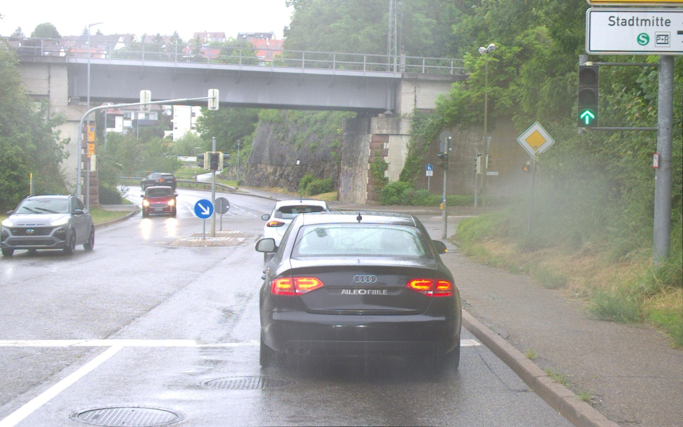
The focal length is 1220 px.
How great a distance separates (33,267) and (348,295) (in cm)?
1738

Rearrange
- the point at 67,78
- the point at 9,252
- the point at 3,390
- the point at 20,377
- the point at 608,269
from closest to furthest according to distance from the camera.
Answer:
the point at 3,390 → the point at 20,377 → the point at 608,269 → the point at 9,252 → the point at 67,78

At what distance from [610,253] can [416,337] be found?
12.5 meters

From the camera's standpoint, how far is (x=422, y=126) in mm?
75761

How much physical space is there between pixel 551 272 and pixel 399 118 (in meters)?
54.3

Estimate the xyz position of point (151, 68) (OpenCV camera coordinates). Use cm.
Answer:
(-1122, -835, 7289)

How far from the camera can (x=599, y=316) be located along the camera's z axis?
49.8ft

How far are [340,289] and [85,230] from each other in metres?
22.7

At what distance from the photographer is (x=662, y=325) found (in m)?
14.2

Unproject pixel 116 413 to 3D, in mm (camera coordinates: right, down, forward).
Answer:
(-1562, 1426, 8566)

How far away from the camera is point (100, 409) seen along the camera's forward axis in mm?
8758

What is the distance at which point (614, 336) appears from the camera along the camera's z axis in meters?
12.9

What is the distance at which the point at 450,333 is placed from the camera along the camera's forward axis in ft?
31.7

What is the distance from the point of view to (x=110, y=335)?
1348 centimetres

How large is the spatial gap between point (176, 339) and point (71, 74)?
6012cm

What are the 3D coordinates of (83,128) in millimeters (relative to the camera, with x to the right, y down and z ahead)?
(-15017, -4672, 71494)

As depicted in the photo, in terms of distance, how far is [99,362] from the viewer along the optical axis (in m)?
11.0

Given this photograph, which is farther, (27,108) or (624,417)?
(27,108)

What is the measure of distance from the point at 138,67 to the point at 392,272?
64792 millimetres

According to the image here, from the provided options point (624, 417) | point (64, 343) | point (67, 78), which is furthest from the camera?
point (67, 78)

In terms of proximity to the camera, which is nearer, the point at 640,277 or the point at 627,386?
the point at 627,386

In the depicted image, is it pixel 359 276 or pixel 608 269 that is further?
pixel 608 269

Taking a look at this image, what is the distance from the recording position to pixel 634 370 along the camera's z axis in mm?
10331
